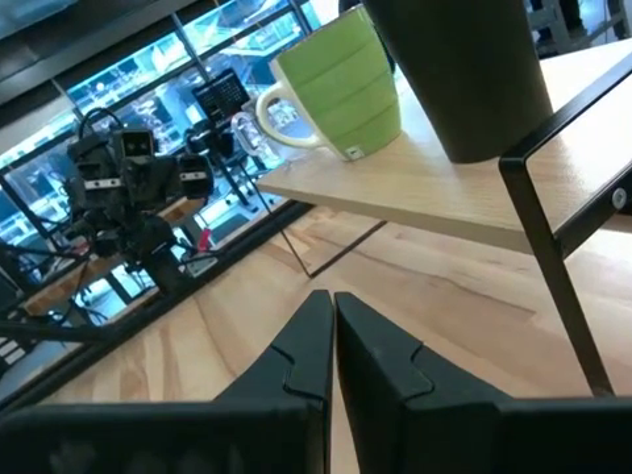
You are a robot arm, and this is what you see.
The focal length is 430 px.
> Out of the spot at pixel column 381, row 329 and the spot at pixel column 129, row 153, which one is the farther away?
spot at pixel column 129, row 153
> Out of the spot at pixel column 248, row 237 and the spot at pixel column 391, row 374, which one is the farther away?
spot at pixel column 248, row 237
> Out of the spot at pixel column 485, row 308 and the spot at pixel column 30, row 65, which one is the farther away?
spot at pixel column 30, row 65
